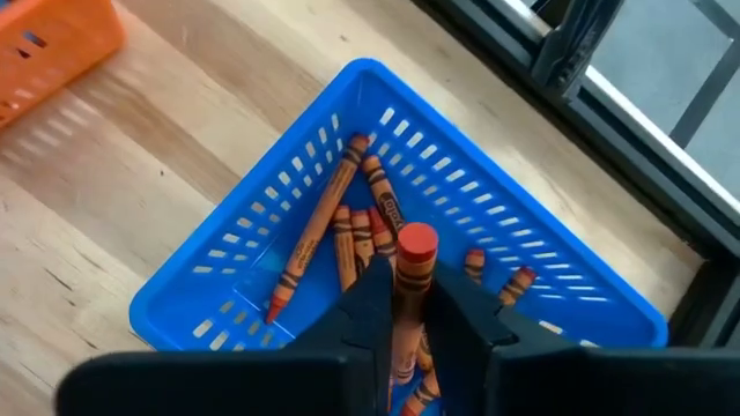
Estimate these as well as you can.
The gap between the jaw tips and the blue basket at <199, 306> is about 82 mm.
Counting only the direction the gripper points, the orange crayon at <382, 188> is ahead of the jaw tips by 69 mm.
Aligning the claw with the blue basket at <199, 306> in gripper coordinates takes 75 mm left and 26 mm down.
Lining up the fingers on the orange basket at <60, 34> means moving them 125 mm left and 67 mm up.
